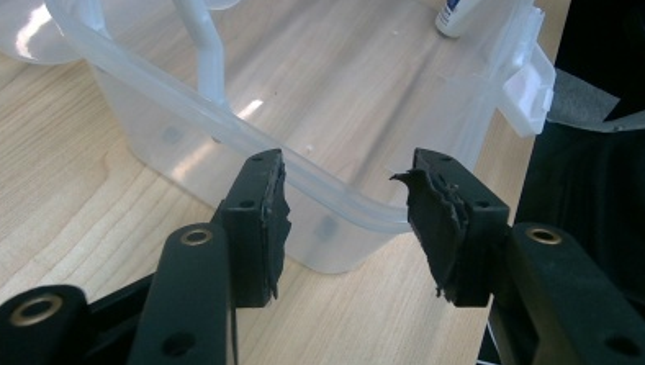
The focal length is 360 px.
<question>What is the depth value of the bottle near (x=460, y=9)? I need it in centimetres.</question>
<answer>About 32.3 cm from the camera.</answer>
<question>The point at (x=187, y=319) is how far from the camera? I need it in centimetres.</question>
<answer>I'd say 5.4 cm.</answer>
<question>distance camera the point at (x=82, y=71)
I need it in centimetres.</question>
<answer>Close to 24.4 cm.</answer>
<question>Distance of the point at (x=532, y=234) from the lens? I need it in centimetres.</question>
<answer>Approximately 7.2 cm.</answer>
<question>the depth at the point at (x=560, y=184)? I need it in centimetres.</question>
<answer>I'd estimate 32.0 cm.</answer>
